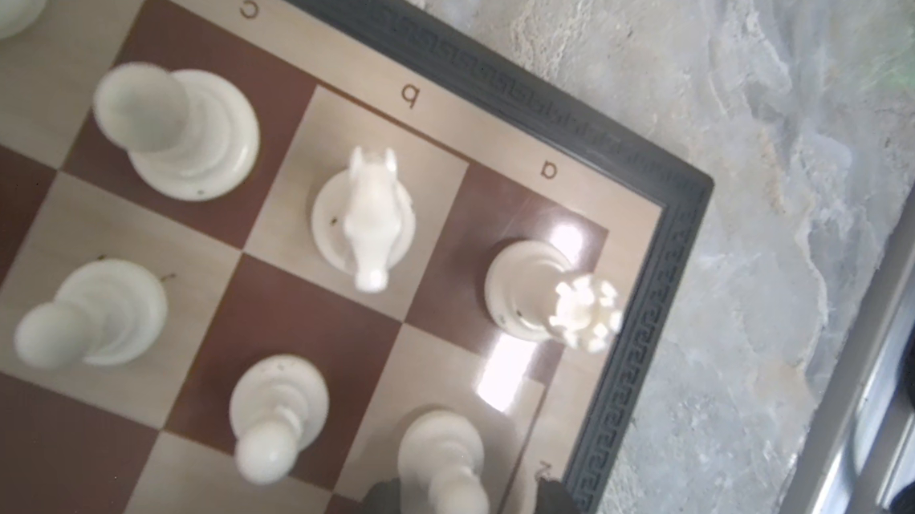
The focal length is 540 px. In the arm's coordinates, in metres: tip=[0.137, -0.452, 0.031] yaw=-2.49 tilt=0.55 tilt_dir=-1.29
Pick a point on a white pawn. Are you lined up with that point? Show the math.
White pawn: at (443, 454)
Where the gripper would land: (461, 513)
Error right in the image ~ -0.002 m
Error up in the image ~ 0.008 m
Image right, in the arm's axes = (cos(yaw), sin(yaw)) = (cos(-2.49), sin(-2.49)) = (-0.795, -0.606)
Image up, in the arm's axes = (-sin(yaw), cos(yaw)) = (0.606, -0.795)
Move = error right * image right + error up * image up = -0.002 * (-0.795, -0.606) + 0.008 * (0.606, -0.795) = (0.006, -0.005) m
Target = tip + move = (0.137, -0.452) + (0.006, -0.005) = (0.143, -0.457) m
Length of the move = sqrt(0.006**2 + (-0.005)**2) = 0.008 m
Lined up (within 0.02 m)? 0.008 < 0.02, so yes
